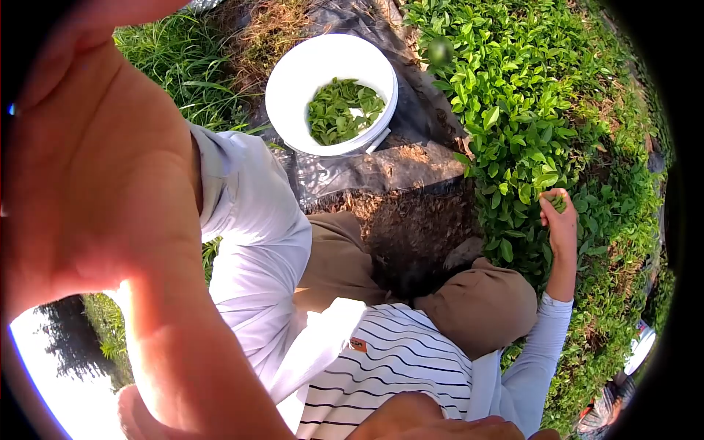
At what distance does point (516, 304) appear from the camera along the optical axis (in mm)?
259

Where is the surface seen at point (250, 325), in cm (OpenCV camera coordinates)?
(-8.2, 10.1, 18.3)

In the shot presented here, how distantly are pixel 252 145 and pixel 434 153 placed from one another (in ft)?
1.819

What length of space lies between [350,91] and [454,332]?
636 mm

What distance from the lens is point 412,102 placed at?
0.563 metres

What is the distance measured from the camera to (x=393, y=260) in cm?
65.7

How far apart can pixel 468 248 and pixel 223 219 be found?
61.5 cm

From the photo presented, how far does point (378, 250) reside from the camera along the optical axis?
65.1cm

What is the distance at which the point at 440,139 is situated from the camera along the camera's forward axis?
600mm

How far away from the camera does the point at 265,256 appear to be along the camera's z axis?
0.764ft

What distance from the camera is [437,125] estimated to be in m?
0.593

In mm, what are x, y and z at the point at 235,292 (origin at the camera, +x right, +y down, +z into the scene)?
(-99, 71, 194)

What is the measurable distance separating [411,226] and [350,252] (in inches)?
13.37

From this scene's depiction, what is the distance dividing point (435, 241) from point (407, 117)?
0.370 meters

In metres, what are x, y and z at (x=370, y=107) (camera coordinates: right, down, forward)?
(0.096, -0.326, 0.598)

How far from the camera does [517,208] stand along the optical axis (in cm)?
34.7

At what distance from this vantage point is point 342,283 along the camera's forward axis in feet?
1.125
